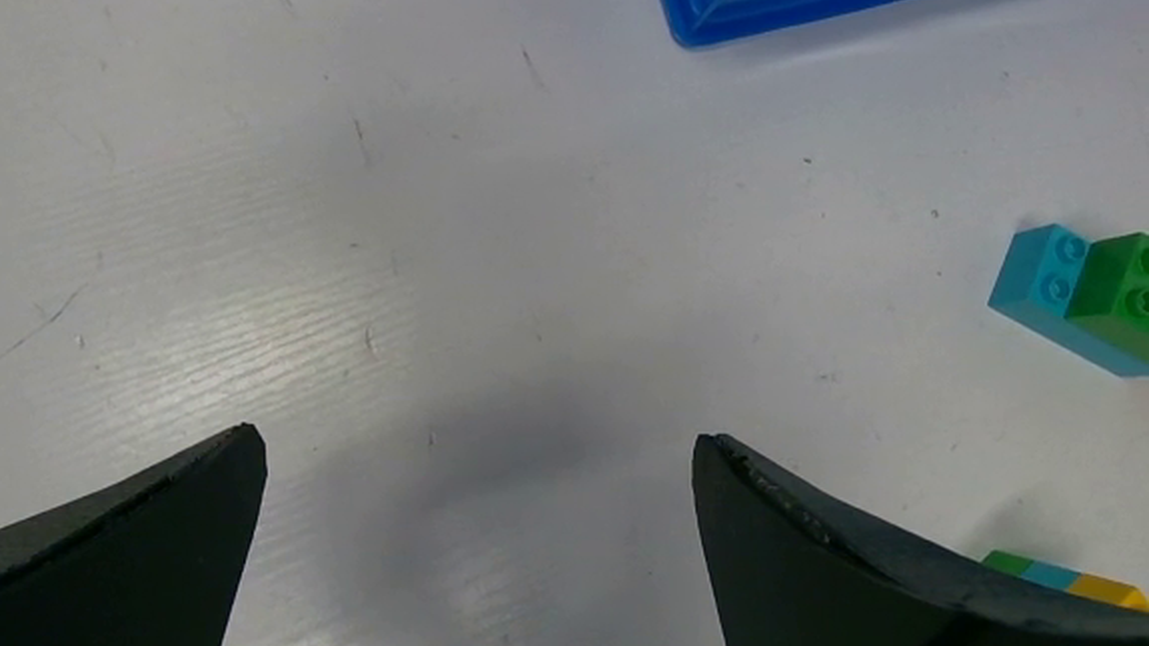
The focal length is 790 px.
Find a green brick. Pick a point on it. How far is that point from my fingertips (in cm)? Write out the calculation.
Where the fingertips would meet: at (475, 446), depth ~ 14.9 cm
Green brick: at (1112, 299), depth ~ 26.0 cm
Ahead = object depth - fingertip depth = 26.0 - 14.9 = 11.1 cm
Right of the fingertips ~ 21.0 cm
Down from the fingertips ~ -3.6 cm
Straight-line distance = sqrt(ahead**2 + right**2 + down**2) = sqrt(11.1**2 + 21.0**2 + (-3.6)**2) = 24.0 cm
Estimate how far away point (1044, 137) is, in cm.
30.1
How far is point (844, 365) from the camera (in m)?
0.283
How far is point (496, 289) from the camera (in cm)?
26.5
